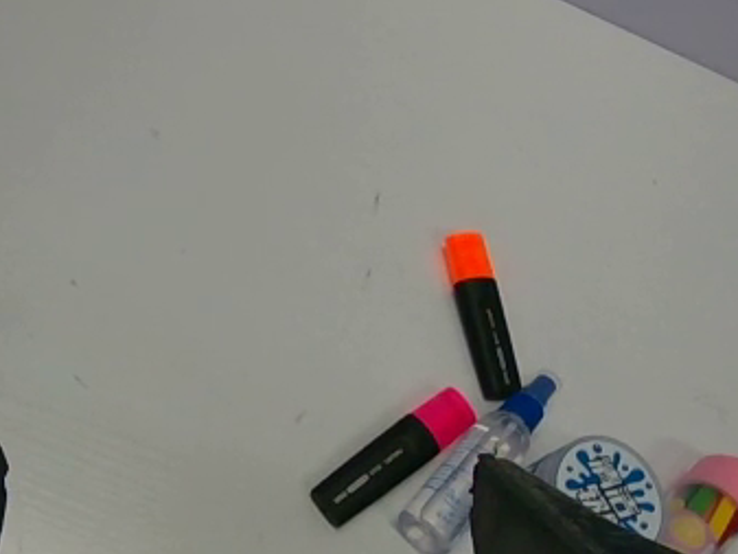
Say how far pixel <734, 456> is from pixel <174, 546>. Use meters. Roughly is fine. 0.35
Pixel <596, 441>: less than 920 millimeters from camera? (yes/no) Yes.
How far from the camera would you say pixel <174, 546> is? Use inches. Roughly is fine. 16
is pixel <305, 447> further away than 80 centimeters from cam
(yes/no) No.
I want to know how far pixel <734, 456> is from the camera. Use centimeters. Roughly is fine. 55
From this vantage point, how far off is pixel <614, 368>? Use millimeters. 549
